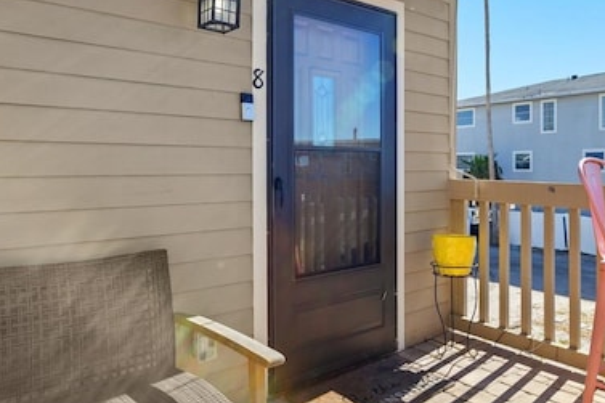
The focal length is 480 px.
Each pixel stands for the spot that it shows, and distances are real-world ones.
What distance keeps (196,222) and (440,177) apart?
2048 mm

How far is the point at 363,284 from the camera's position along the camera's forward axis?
3.15m

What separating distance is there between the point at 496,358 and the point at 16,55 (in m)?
3.18

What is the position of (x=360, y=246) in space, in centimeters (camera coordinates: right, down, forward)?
(38, 29, 315)

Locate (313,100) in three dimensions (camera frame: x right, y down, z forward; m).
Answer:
(0.07, -0.61, 2.82)

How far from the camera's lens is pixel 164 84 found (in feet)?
7.31

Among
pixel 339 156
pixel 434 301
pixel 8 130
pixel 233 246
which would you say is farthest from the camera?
pixel 434 301

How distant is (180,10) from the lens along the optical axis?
225 centimetres

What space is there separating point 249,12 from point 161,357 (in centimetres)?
174

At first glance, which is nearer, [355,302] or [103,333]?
[103,333]

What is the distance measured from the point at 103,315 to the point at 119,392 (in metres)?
0.30

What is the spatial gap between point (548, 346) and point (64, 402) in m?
2.82

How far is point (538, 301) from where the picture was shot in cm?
589

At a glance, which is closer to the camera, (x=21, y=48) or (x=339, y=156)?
(x=21, y=48)

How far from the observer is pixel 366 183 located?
3.15 m

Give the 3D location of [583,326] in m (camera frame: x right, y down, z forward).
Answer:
(2.71, 1.19, 4.71)

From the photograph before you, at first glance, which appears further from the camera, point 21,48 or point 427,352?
point 427,352

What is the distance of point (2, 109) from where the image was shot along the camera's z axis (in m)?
1.83

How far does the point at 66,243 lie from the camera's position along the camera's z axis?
2.02 meters

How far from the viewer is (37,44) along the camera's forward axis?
1.89m

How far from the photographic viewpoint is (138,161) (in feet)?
7.17

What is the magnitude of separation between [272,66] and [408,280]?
1.81 metres

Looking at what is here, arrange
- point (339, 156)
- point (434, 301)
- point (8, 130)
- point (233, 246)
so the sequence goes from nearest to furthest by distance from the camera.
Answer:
1. point (8, 130)
2. point (233, 246)
3. point (339, 156)
4. point (434, 301)
